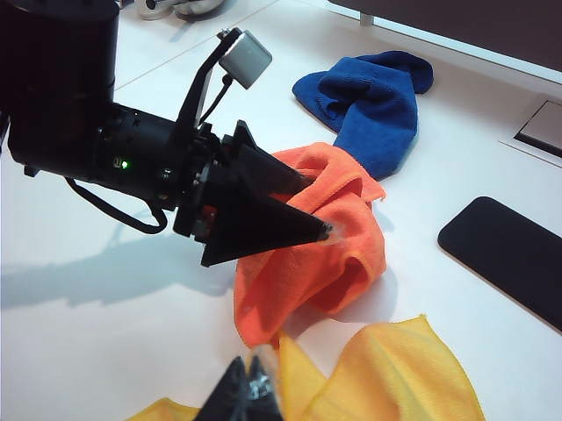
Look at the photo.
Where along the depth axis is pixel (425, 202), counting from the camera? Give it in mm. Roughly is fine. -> ~430 millimetres.
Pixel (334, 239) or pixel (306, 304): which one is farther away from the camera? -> Pixel (306, 304).
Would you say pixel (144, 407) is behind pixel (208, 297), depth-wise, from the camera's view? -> No.
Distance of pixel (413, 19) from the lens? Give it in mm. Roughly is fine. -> ~611 millimetres.
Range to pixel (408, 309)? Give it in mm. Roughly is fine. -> ~355 millimetres.
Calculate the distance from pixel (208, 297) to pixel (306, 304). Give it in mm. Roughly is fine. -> ~94 millimetres.
